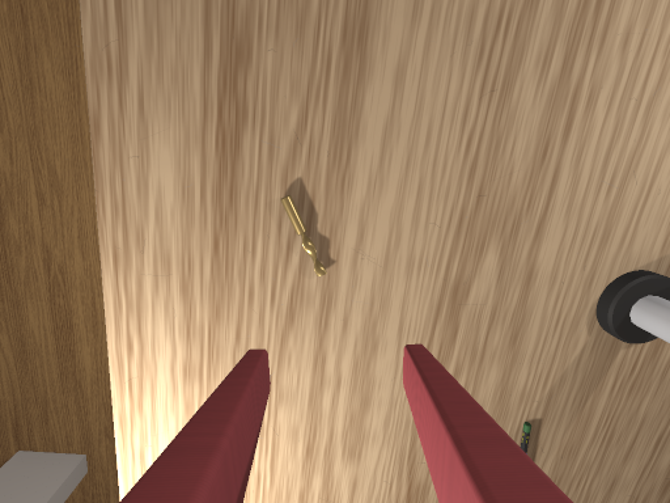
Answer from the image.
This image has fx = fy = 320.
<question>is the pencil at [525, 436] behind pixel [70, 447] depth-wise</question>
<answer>no</answer>
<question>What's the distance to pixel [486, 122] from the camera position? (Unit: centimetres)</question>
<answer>34.0 centimetres.</answer>
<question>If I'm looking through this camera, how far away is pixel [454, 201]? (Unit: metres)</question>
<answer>Depth: 0.360 metres.</answer>
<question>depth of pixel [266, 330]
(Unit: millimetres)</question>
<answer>396 millimetres, roughly.</answer>
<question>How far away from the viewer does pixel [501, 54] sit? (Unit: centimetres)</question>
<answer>That's 32.3 centimetres.</answer>
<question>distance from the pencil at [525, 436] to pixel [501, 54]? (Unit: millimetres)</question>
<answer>I get 474 millimetres.</answer>
